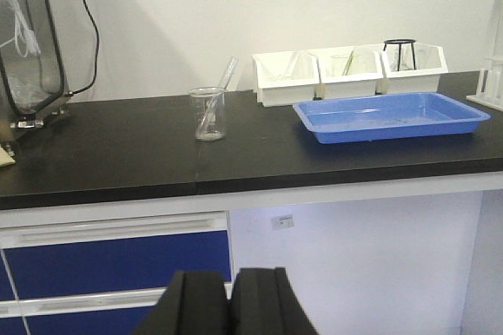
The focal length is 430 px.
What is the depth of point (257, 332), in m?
0.09
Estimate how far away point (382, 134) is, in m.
0.79
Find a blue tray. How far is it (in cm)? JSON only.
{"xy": [406, 114], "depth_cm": 98.0}
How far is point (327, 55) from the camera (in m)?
1.27
